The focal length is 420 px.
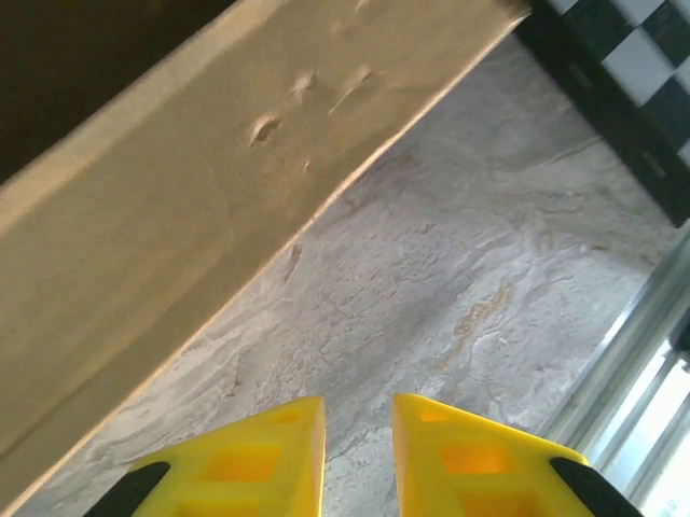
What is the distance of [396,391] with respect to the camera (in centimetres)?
26.4

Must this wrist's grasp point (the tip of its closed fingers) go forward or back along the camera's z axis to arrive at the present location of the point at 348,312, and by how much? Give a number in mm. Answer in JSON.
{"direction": "forward", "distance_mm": 170}

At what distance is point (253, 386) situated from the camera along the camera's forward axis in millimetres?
248

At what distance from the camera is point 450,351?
0.274 m

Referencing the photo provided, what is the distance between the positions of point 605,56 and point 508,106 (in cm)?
6.5

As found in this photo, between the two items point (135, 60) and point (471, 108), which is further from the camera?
point (471, 108)

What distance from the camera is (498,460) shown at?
0.222 feet

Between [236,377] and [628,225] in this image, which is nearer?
[236,377]

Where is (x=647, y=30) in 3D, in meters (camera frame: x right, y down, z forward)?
(0.200, -0.154, 0.282)

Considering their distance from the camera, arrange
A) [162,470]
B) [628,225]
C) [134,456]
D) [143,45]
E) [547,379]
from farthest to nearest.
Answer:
[628,225] → [547,379] → [143,45] → [134,456] → [162,470]

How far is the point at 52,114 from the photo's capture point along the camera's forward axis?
0.239 metres

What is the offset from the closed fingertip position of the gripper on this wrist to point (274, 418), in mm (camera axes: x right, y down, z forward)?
(-15, -5, -14)

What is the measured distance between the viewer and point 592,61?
0.277 m

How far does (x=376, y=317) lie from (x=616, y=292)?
179 mm

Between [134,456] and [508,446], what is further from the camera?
[134,456]

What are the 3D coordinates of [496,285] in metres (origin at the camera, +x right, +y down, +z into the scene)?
(0.098, 0.018, 0.284)

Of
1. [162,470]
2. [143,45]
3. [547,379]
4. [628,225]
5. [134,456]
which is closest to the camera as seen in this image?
[162,470]

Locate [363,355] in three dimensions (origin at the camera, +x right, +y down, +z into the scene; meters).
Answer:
(0.008, 0.060, 0.262)

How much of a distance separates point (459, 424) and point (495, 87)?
28.4 cm

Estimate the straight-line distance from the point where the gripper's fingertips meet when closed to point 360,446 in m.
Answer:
0.182

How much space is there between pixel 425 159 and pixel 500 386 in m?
0.158

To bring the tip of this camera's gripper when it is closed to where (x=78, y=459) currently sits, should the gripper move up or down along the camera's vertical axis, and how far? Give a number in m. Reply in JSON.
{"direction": "down", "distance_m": 0.073}

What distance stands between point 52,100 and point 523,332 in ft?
1.062

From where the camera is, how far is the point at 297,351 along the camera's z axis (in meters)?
0.255

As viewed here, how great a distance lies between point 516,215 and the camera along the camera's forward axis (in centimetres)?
29.2

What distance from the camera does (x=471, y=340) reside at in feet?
0.910

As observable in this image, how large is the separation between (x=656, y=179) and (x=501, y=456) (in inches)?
12.59
